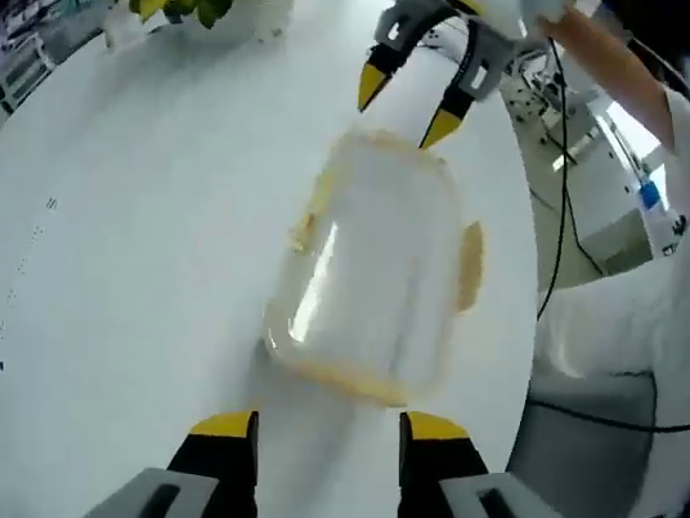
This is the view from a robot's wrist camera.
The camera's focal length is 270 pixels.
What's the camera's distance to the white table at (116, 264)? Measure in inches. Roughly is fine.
Around 7 inches.
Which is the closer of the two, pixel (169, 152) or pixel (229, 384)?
Pixel (229, 384).
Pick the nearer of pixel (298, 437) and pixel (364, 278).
Pixel (298, 437).
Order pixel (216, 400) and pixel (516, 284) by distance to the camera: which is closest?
Pixel (216, 400).
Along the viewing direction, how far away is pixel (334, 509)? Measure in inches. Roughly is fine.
Around 6 inches.
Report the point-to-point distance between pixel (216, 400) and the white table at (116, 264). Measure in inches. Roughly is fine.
Around 6 inches.
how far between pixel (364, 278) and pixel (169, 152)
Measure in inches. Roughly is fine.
Around 10 inches.
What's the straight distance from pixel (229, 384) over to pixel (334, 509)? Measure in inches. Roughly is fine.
Around 5 inches.
